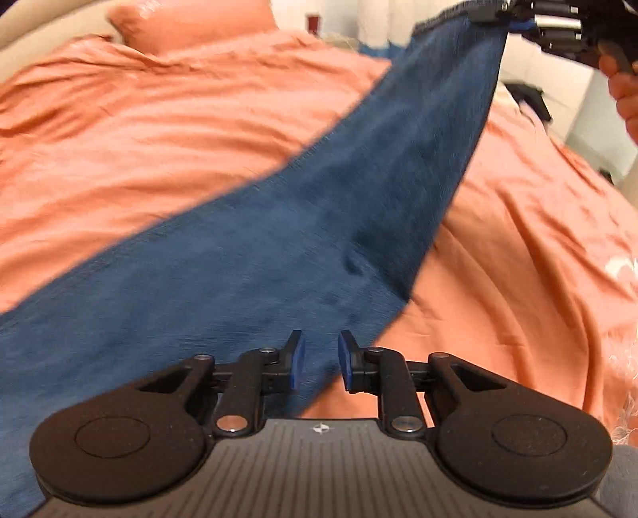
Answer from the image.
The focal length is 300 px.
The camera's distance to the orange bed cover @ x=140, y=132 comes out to 400 millimeters.
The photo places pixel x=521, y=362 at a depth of 184 millimeters.
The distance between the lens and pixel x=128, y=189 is 301 millimeters.
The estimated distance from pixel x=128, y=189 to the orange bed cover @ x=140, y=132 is 181 millimeters.
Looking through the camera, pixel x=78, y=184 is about 304 millimeters away.
